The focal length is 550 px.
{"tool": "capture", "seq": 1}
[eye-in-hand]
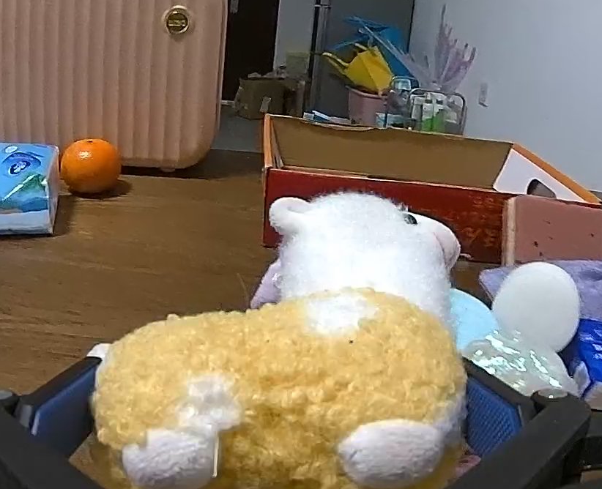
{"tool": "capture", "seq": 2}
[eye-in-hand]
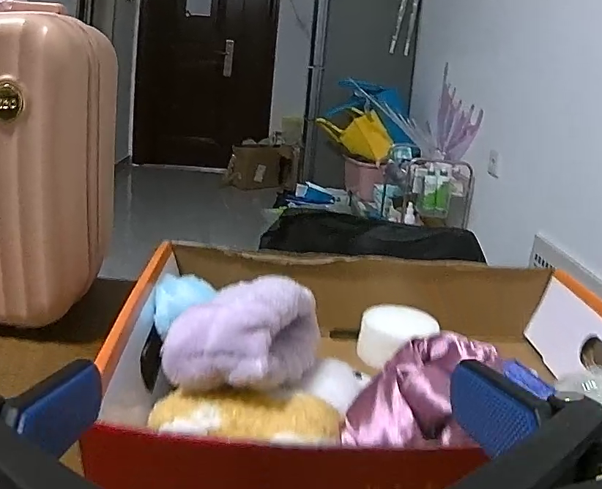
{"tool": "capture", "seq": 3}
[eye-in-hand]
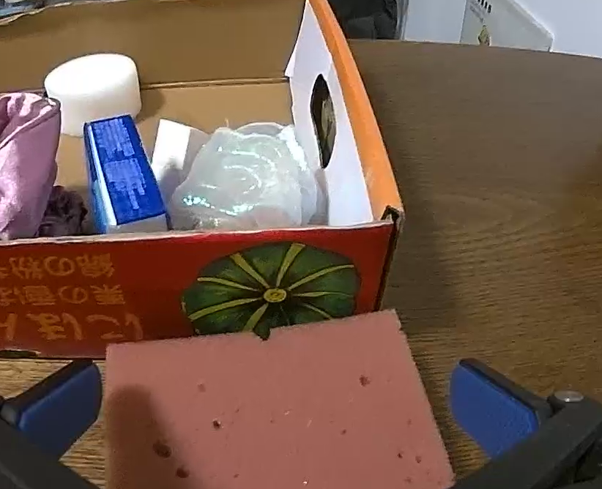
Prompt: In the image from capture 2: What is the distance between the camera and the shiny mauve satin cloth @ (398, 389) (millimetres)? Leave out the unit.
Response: 222

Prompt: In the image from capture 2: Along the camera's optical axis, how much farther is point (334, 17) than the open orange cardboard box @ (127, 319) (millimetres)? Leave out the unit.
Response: 2418

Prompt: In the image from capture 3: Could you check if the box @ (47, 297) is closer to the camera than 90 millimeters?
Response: No

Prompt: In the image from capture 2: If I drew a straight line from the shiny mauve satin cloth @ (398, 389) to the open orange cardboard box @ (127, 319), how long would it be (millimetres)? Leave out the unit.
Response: 145

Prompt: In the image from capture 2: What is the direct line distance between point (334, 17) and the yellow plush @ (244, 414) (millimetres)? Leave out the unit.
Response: 2772

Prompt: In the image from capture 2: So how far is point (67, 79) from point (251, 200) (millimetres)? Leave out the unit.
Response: 3499

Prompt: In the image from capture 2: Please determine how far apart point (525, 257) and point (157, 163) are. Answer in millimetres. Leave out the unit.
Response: 3738

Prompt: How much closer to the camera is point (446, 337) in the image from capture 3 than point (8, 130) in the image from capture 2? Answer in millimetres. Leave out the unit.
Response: 99

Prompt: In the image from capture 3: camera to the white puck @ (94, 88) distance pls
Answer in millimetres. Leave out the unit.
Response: 299

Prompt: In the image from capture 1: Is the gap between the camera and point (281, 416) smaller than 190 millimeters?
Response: Yes

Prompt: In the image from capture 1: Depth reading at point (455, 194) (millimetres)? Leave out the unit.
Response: 453

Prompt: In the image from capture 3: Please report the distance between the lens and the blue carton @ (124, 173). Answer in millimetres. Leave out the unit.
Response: 197

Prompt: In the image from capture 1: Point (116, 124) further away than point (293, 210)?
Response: Yes

